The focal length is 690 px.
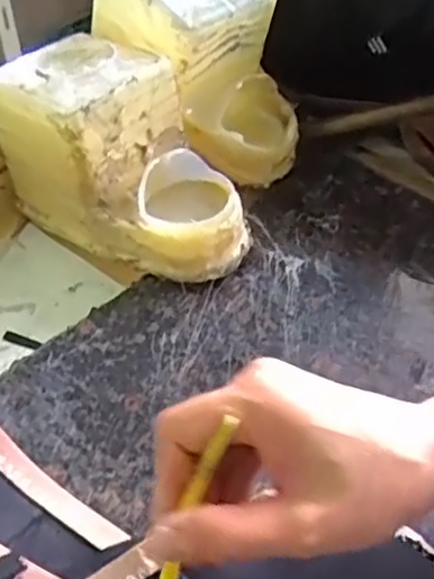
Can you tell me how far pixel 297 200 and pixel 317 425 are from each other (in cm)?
29.7

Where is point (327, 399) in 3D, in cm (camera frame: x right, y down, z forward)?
(4.7, 4.7, 29.5)

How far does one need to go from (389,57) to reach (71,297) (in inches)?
11.98

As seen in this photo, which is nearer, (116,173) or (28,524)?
(28,524)

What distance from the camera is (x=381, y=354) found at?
44.1 centimetres

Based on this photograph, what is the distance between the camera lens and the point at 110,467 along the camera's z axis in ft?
1.289

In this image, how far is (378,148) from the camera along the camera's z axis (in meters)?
0.599

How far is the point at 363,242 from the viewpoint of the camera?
0.509m

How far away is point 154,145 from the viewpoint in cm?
49.9

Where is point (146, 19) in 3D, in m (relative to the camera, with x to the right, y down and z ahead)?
(-0.053, -0.202, 0.514)

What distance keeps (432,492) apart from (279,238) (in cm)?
28.1

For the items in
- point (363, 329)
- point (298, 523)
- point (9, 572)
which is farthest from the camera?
point (363, 329)

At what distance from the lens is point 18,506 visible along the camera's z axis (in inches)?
14.49

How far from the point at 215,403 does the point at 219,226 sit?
20.7 cm

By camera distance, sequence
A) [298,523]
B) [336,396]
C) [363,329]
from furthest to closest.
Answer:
[363,329] > [336,396] > [298,523]

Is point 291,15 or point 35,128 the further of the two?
point 291,15

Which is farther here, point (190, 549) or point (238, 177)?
point (238, 177)

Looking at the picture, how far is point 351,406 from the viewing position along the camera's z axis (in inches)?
11.68

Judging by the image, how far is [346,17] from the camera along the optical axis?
1.723 feet

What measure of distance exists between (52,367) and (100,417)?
0.170 ft

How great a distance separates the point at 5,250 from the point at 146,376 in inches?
7.38

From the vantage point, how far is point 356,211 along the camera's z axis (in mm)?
534

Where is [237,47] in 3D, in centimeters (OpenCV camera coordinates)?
(1.6, -18.6, 53.3)
